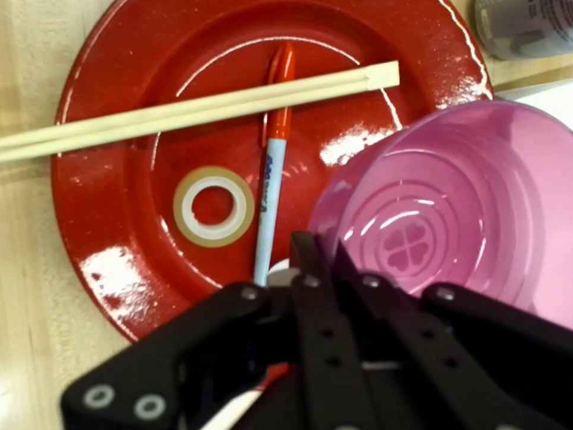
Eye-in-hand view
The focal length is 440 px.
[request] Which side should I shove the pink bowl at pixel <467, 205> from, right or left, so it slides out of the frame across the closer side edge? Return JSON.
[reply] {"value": "left"}
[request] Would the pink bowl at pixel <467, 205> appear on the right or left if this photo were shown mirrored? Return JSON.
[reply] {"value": "left"}
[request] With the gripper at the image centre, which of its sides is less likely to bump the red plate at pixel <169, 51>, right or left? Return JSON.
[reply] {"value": "right"}
